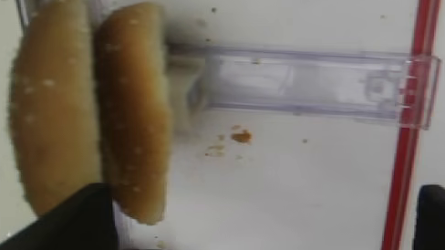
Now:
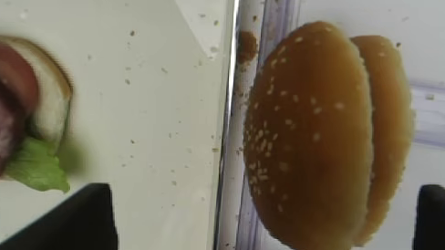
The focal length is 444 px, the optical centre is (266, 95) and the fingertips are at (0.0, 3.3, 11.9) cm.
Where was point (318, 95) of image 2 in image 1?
[32, 73]
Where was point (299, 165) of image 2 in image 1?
[25, 149]
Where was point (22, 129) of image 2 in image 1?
out of view
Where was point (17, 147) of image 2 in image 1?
out of view
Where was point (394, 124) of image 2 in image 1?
[147, 95]
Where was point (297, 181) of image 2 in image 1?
[28, 165]
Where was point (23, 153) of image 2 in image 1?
out of view
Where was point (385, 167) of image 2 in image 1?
[148, 140]
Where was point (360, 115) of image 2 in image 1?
[75, 91]
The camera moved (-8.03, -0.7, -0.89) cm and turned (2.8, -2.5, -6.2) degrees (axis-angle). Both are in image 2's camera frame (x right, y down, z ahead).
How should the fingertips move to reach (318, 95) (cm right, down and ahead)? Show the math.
Match in image 1: (32, 73)
Lens distortion: small
Corrected for the turn = (32, 73) rotated by (-2.8, 2.5, 6.2) degrees = (59, 71)
Parallax in x = 59 − 318 = -259 px
Pixels from centre = 59 − 266 = -207 px
Depth = (focal length × move right − pixels from centre × move ahead) / parallax = (444 × (-8.03) − (-207) × (-0.89)) / (-259) = (-3565.32 − 184.23) / (-259) = -3749.55 / (-259) = 14.5 cm
Right of the camera = (x − centre x) × depth / focal length = (318 − 266) × 14.5 / 444 = 1.7 cm
Down from the camera = (y − centre y) × depth / focal length = (95 − 95) × 14.5 / 444 = 0.0 cm
Offset = (right, down, depth) − fingertips = (1.7, 0.0, 14.5) − (0.0, 3.3, 11.9) = (1.7, -3.3, 2.6) cm
Between the fingers? no
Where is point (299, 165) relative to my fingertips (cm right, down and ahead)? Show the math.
Match in image 1: (25, 149)
Lens distortion: small
Corrected for the turn = (25, 149) rotated by (-2.8, 2.5, 6.2) degrees = (43, 145)
Parallax in x = 43 − 299 = -256 px
Pixels from centre = 43 − 266 = -223 px
Depth = (focal length × move right − pixels from centre × move ahead) / parallax = (444 × (-8.03) − (-223) × (-0.89)) / (-256) = (-3565.32 − 198.47) / (-256) = -3763.79 / (-256) = 14.7 cm
Right of the camera = (x − centre x) × depth / focal length = (299 − 266) × 14.7 / 444 = 1.1 cm
Down from the camera = (y − centre y) × depth / focal length = (165 − 95) × 14.7 / 444 = 2.3 cm
Offset = (right, down, depth) − fingertips = (1.1, 2.3, 14.7) − (0.0, 3.3, 11.9) = (1.1, -1.0, 2.8) cm
Between the fingers? no
